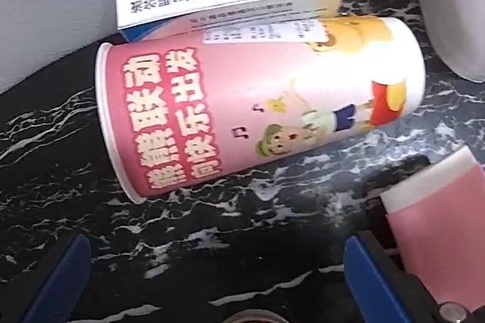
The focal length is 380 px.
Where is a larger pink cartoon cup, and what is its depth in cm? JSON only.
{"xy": [195, 107], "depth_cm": 17.1}
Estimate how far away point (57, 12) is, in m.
0.217
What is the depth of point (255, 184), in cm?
24.1
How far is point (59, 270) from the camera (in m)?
0.092
